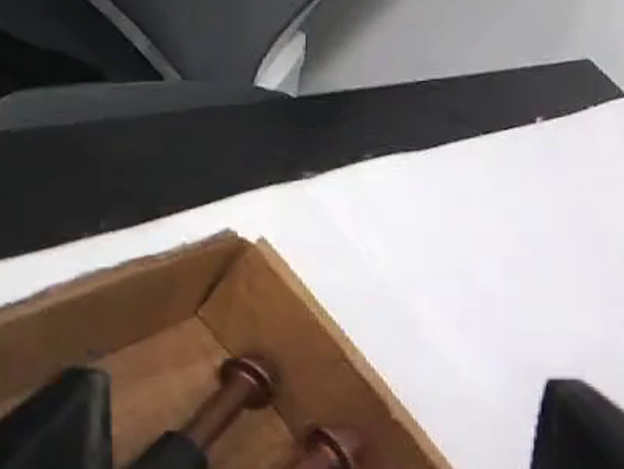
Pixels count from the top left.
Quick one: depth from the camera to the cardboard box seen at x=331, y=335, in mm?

242

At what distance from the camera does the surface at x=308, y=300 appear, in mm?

247

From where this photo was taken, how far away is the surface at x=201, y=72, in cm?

71.8

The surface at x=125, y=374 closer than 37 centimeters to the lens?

yes

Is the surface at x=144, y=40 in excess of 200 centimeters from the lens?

no

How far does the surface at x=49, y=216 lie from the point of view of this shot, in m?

0.282

